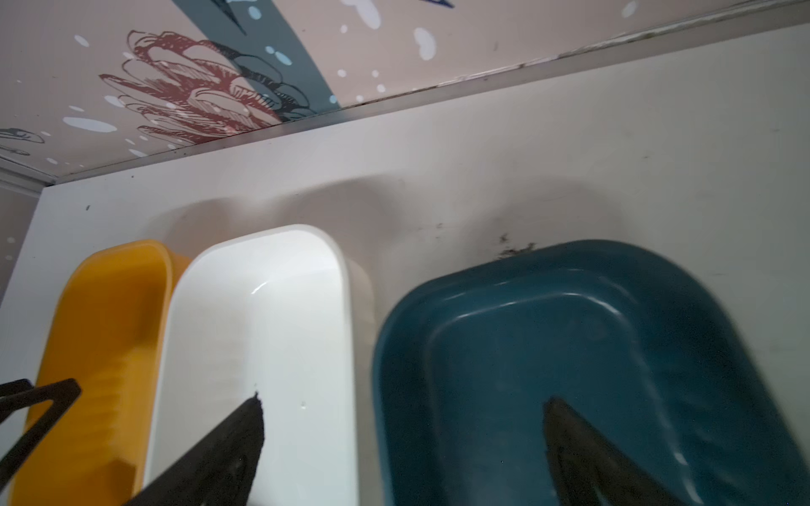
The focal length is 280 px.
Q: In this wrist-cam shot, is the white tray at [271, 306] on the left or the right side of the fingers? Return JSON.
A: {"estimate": "left"}
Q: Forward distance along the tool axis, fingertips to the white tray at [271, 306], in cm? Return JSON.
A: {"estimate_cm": 15.4}
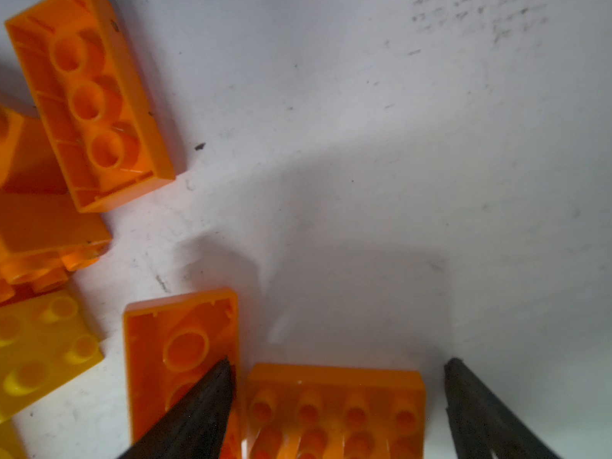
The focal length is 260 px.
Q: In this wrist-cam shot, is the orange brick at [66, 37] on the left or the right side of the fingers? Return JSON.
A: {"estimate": "left"}
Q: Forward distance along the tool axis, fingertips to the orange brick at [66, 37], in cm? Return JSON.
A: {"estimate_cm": 4.3}
